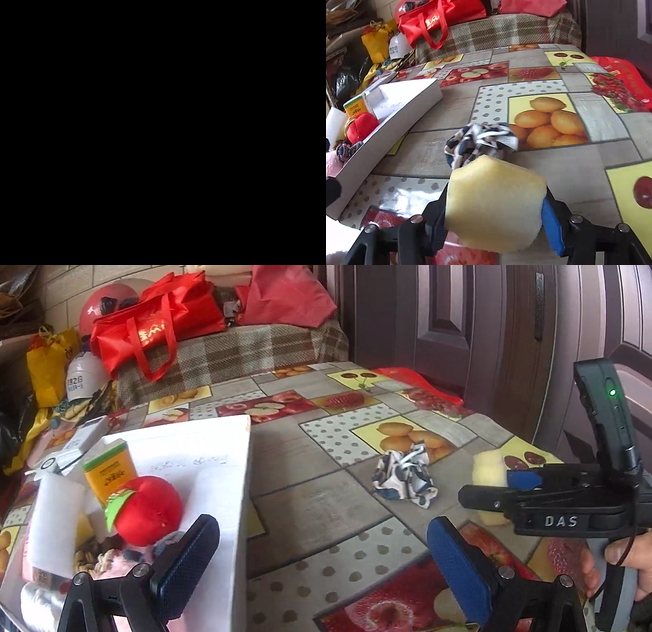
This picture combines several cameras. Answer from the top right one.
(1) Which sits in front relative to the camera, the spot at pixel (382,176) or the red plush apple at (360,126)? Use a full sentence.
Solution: For the spot at pixel (382,176) versus the red plush apple at (360,126), closer to the camera is the spot at pixel (382,176).
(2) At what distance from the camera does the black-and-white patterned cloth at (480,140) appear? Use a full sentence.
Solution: From the viewpoint of this photo, the black-and-white patterned cloth at (480,140) is 16.0 centimeters away.
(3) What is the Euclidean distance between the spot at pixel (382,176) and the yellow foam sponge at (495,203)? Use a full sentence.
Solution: A straight line from the spot at pixel (382,176) to the yellow foam sponge at (495,203) would be 18.2 centimeters long.
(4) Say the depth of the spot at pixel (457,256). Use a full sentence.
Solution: The depth of the spot at pixel (457,256) is 10.6 centimeters.
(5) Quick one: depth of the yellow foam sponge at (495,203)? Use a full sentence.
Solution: From the viewpoint of this photo, the yellow foam sponge at (495,203) is 8.8 centimeters away.
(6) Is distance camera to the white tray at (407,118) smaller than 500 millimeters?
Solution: yes
